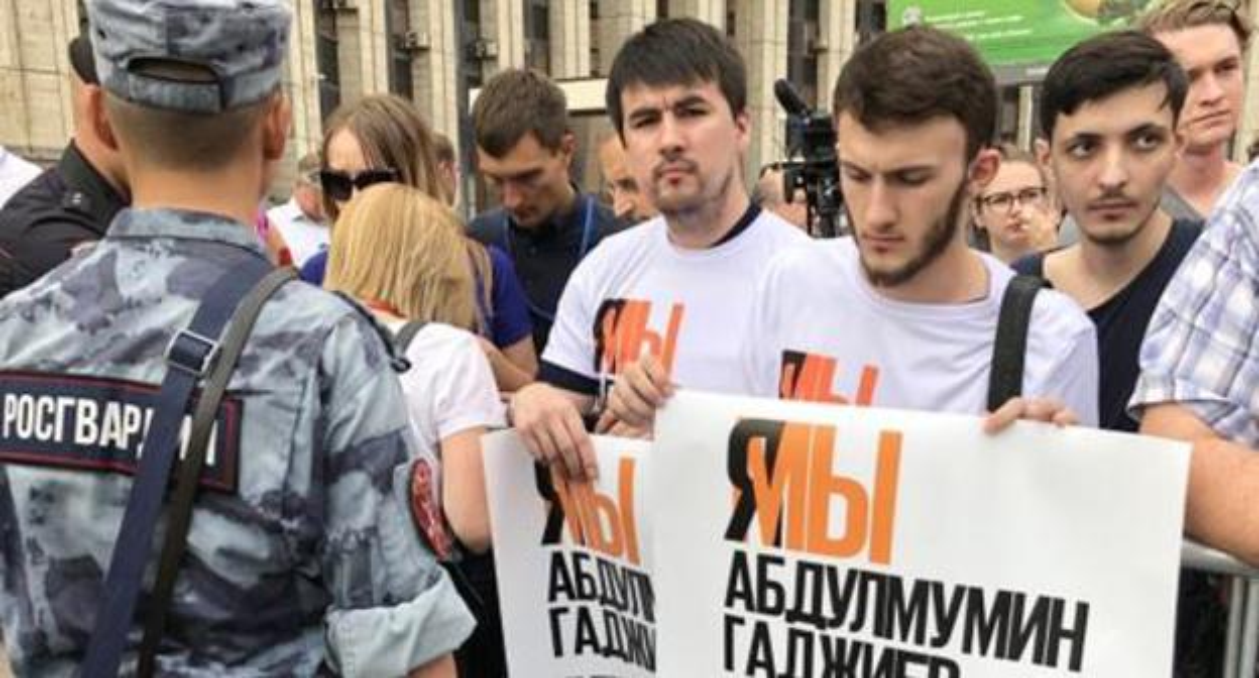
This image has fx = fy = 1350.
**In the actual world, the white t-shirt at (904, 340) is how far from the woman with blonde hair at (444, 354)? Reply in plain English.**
They're about 0.57 m apart.

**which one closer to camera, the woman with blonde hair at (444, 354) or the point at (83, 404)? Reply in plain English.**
Closer: the point at (83, 404)

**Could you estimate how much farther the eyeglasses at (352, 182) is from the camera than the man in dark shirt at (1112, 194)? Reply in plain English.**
by 0.56 m

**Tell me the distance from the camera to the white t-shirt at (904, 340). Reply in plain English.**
Estimated at 1.45 m.

